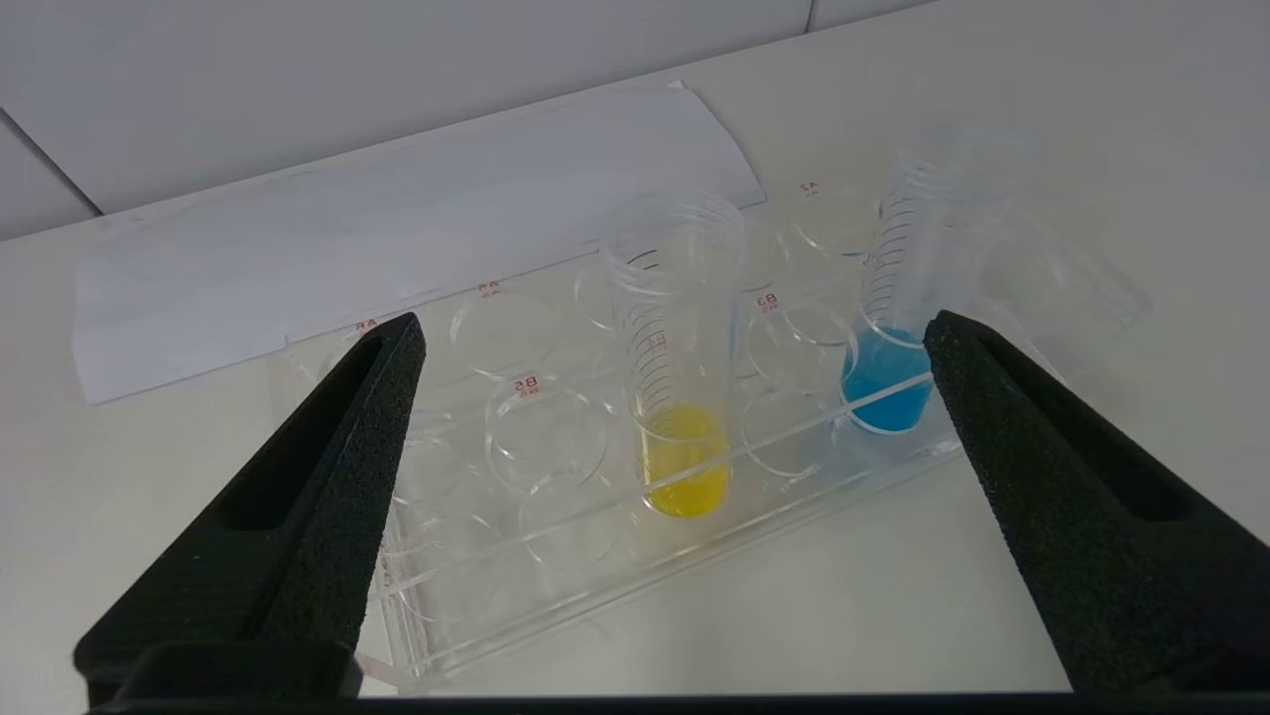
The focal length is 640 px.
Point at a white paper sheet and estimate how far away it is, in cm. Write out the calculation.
Position in the image: (345, 241)
Endpoints: (75, 326), (720, 127)
Apparent size = √((720 − 75)² + (326 − 127)²) = 675 px
Physical size ≈ 30.2 cm
Distance = focal length × physical size / apparent size = 640 × 30.2 / 675 = 28.6 cm
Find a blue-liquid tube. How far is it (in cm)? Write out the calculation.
Position in the image: (919, 251)
Endpoints: (870, 250), (977, 283)
Apparent size = √((977 − 870)² + (283 − 250)²) = 112 px
Physical size ≈ 2.8 cm
Distance = focal length × physical size / apparent size = 640 × 2.8 / 112 = 16.0 cm
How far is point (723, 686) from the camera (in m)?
0.195
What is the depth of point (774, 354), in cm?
25.6
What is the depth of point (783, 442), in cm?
23.5
